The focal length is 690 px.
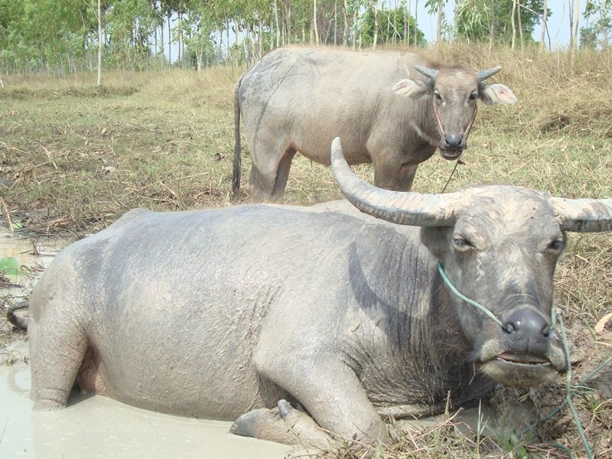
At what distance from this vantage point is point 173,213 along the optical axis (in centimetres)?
392

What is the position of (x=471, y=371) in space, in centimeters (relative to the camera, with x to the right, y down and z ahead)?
(71, 61, 295)

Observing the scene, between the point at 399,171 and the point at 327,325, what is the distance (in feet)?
11.3

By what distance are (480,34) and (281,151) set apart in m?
13.6

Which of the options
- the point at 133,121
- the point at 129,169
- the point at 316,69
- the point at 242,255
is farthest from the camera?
the point at 133,121

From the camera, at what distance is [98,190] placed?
7.54 metres

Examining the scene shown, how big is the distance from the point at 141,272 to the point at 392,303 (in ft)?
4.34

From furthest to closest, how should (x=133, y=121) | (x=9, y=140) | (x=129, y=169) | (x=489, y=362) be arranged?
(x=133, y=121) > (x=9, y=140) > (x=129, y=169) > (x=489, y=362)

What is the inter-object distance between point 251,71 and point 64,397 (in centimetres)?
456

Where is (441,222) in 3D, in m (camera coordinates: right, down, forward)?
(0.52, -0.03, 2.65)

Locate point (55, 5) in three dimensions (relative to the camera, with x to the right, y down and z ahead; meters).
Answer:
(-14.63, -13.07, 40.19)

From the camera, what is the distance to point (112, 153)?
9.74m

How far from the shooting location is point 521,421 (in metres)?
3.00

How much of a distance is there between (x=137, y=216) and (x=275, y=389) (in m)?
1.51

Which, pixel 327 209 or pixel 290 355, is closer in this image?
pixel 290 355

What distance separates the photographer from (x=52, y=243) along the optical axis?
20.0ft

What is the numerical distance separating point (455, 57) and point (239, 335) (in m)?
10.4

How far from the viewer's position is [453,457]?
2.57m

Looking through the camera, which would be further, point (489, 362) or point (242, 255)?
point (242, 255)

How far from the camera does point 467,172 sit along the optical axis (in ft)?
22.8

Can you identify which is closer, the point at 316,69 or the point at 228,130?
the point at 316,69

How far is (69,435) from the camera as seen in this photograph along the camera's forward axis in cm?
318

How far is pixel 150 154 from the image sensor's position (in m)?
9.70
